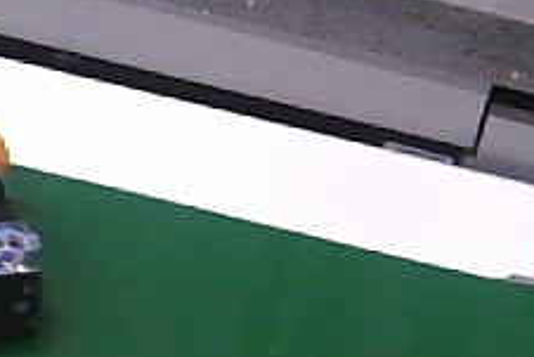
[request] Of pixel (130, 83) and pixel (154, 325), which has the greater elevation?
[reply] pixel (154, 325)
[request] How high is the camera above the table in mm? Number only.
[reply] 325
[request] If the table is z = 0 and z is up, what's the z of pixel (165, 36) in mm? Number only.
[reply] 32
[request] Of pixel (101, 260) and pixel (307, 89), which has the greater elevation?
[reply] pixel (101, 260)
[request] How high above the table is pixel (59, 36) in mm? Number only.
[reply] 18
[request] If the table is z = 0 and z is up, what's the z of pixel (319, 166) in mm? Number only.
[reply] 0
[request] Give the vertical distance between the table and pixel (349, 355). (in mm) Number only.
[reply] 66
